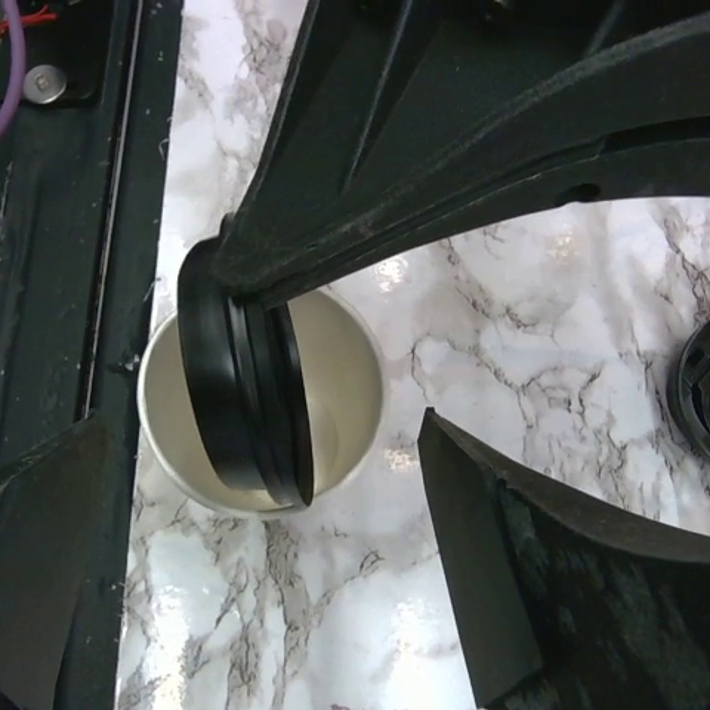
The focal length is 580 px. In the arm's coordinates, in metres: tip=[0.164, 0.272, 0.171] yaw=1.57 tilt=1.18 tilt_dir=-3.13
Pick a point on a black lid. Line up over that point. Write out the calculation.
Black lid: pixel (240, 346)
Going straight down, the gripper lands at: (261, 434)
Offset right in the image ~ -0.003 m
Offset up in the image ~ 0.017 m
Image right, in the arm's axes = (cos(yaw), sin(yaw)) = (cos(1.57), sin(1.57)) = (0.001, 1.000)
Image up, in the arm's axes = (-sin(yaw), cos(yaw)) = (-1.000, 0.001)
Move = offset right * image right + offset up * image up = -0.003 * (0.001, 1.000) + 0.017 * (-1.000, 0.001) = (-0.017, -0.003) m
New position = tip + move = (0.164, 0.272) + (-0.017, -0.003) = (0.147, 0.269) m
Length of the move = sqrt((-0.017)**2 + (-0.003)**2) = 0.017 m
Lined up before the move (within 0.02 m)? 0.017 < 0.02, so yes
